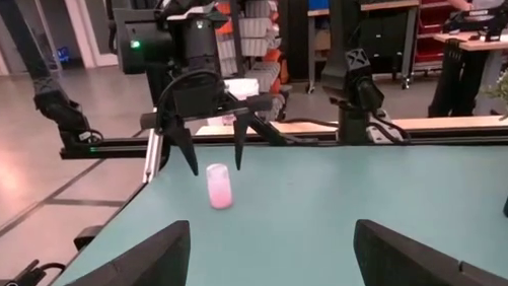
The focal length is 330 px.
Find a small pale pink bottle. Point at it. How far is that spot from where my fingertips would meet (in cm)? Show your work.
Where the fingertips would meet: at (271, 231), depth ≈ 10.9 cm
Small pale pink bottle: at (219, 185), depth ≈ 47.1 cm
Ahead = object depth − fingertip depth = 47.1 − 10.9 = 36.2 cm
Right of the fingertips ≈ -4.0 cm
Down from the fingertips ≈ -0.5 cm
Distance = √(ahead² + right² + down²) = √(36.2² + (-4.0)² + (-0.5)²) = 36.4 cm
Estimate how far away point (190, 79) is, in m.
0.394
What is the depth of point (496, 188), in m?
0.450
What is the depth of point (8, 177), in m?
2.756
